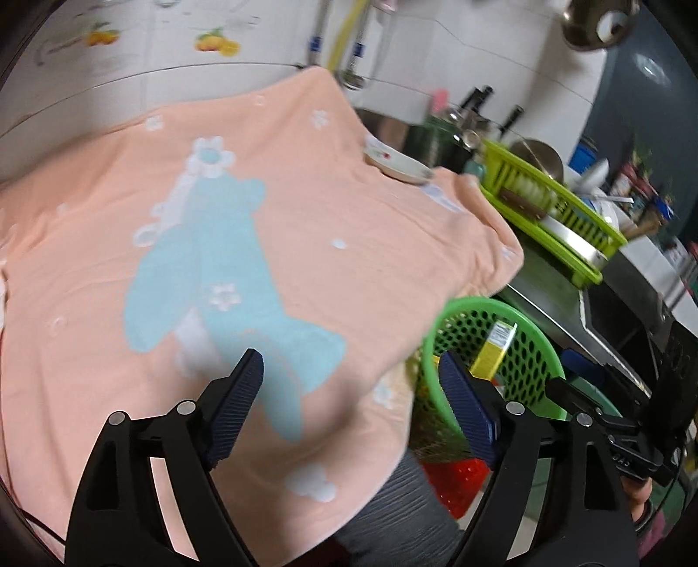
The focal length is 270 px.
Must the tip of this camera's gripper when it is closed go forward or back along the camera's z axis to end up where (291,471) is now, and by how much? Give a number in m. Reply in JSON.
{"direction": "forward", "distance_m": 0.036}

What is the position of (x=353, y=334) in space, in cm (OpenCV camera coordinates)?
(0.3, 5.2, 26.4)

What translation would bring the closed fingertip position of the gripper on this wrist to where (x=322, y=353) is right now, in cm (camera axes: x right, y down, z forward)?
(-2.6, 3.1, 11.0)

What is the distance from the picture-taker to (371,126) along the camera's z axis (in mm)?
751

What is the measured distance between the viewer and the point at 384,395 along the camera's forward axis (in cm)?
29.0

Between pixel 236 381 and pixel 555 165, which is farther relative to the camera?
pixel 555 165

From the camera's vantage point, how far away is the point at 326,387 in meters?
0.217

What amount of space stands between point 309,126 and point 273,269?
0.385 m

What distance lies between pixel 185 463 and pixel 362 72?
34.24 inches

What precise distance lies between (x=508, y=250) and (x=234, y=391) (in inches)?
21.71

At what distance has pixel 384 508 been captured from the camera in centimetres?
18.9

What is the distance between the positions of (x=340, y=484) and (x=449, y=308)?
0.916ft

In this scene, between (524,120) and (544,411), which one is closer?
(544,411)

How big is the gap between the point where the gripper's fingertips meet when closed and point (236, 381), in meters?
0.061

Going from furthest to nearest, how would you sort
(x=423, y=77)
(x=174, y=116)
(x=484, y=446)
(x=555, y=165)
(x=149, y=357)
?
(x=423, y=77)
(x=555, y=165)
(x=174, y=116)
(x=149, y=357)
(x=484, y=446)

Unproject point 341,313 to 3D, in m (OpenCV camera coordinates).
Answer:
(-0.010, 0.033, 0.280)

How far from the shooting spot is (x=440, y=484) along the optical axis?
39.2cm

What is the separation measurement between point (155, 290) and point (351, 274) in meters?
0.232

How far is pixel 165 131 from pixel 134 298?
0.323 meters

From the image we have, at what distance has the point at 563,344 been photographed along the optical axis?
366 mm

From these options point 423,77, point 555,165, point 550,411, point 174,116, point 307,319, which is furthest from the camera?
point 423,77

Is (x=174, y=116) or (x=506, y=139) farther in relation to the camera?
(x=506, y=139)

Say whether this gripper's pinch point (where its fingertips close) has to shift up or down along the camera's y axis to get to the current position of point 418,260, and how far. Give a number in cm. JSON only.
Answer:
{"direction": "up", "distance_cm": 6.6}

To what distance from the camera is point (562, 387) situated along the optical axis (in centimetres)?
14.2

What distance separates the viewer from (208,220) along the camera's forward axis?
0.342 meters

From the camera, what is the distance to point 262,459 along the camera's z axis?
16.0 centimetres

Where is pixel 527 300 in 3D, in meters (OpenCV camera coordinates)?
(0.306, 0.033, 0.395)
